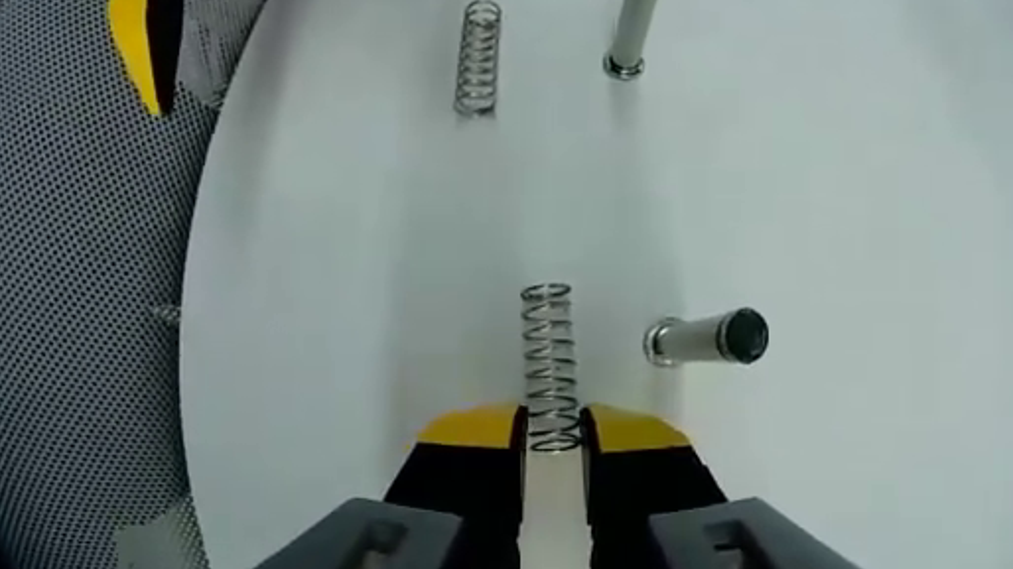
Give your best guess for how wide the spring is.
(A) 2.7 cm
(B) 1.6 cm
(C) 7.1 cm
(D) 4.3 cm
(B) 1.6 cm
Please tell me whether the upright pin or the spring is farther from the camera.
(A) the spring
(B) the upright pin
(A) the spring
